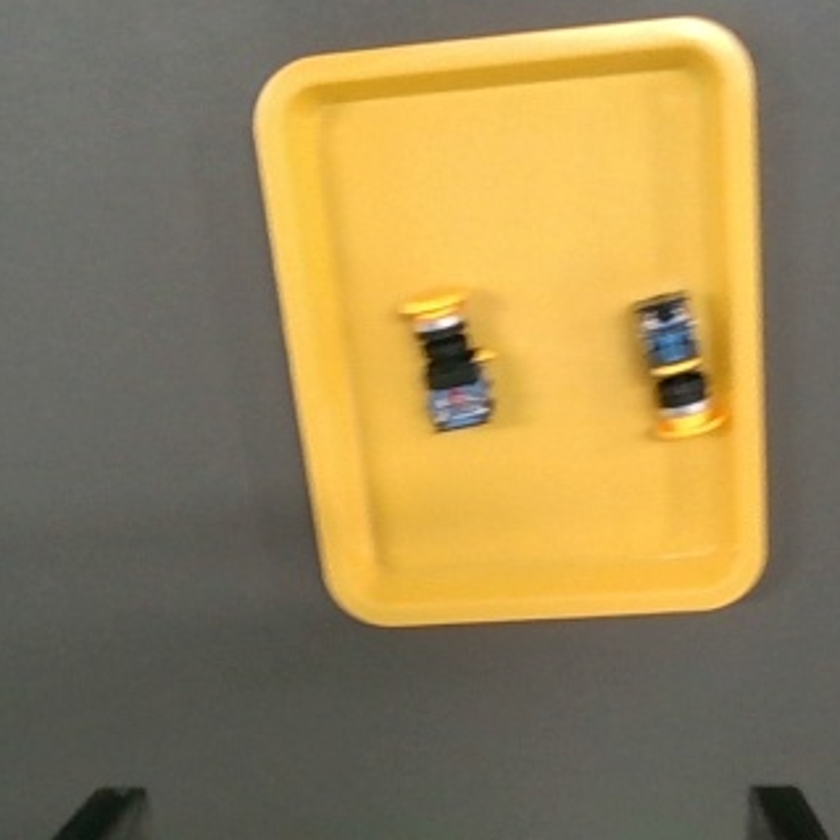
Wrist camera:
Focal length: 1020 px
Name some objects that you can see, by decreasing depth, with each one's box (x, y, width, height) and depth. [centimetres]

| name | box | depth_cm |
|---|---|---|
| small toy figure | [400, 292, 95, 140] | 58.6 |
| yellow plastic tray | [255, 18, 511, 606] | 57.6 |
| small toy figure | [632, 292, 92, 148] | 57.4 |

